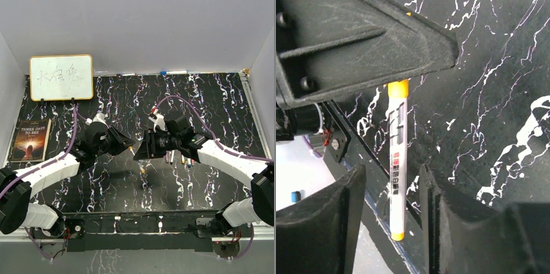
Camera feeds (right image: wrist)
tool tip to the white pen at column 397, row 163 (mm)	7
